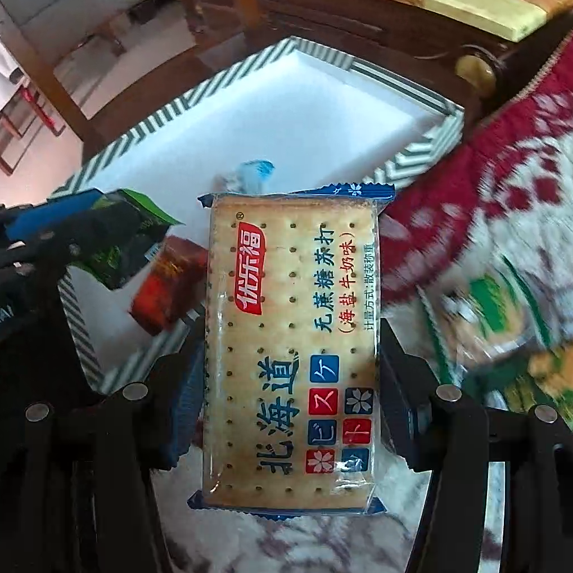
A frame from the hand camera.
### Which side of the long cracker pack at pixel (292, 421), left or right from the camera's view, can a gripper come in from sideways with no risk of bumping the red packet at pixel (170, 289)? Answer in JSON.
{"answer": "right"}

### Which fits the blank to make this true, farther from or closer to: 'the long cracker pack at pixel (292, 421) is ___ the camera than the red packet at pixel (170, 289)'? Answer in JSON.
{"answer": "closer to"}

### Pulling the red packet at pixel (170, 289) toward the side edge of the photo it's farthest from: right or left? Answer in JSON.
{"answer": "right"}

